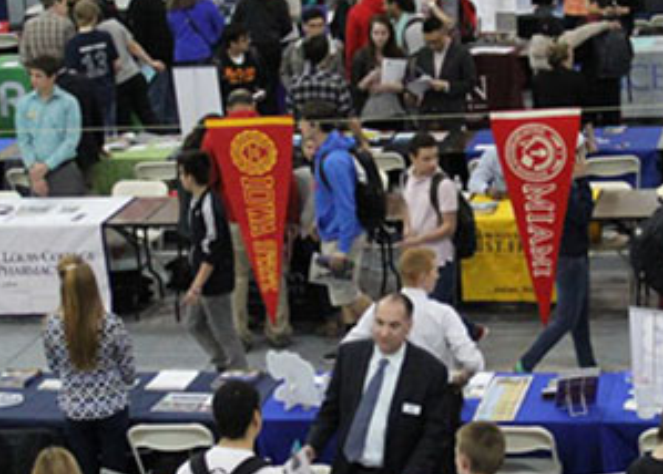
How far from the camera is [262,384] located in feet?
25.6

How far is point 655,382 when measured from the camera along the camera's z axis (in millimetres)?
6758

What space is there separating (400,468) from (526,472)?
3.23 feet

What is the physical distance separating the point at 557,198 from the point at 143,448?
200 centimetres

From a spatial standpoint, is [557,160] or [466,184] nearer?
[557,160]

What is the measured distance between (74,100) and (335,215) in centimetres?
233

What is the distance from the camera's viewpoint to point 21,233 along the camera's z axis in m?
10.3

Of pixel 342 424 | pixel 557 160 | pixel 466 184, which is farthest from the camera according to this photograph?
pixel 466 184

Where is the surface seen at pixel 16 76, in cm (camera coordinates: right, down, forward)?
(-255, -130, 1478)

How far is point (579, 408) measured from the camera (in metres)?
7.09

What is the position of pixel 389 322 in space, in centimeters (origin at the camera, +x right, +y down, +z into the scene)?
(19, 29, 606)

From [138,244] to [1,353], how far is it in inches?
45.0

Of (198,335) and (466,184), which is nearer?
(198,335)

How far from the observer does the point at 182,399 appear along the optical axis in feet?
25.1

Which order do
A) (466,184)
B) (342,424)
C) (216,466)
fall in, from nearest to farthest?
(216,466) → (342,424) → (466,184)

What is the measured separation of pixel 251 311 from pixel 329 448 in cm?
306

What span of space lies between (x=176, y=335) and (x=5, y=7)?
1016cm

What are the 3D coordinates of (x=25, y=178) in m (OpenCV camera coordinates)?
(-1.96, -0.37, 11.64)

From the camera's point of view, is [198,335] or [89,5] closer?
[198,335]

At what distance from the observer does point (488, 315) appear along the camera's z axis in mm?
10249

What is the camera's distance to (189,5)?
13757mm

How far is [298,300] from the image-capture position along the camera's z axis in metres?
10.2

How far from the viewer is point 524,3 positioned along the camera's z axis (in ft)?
53.7
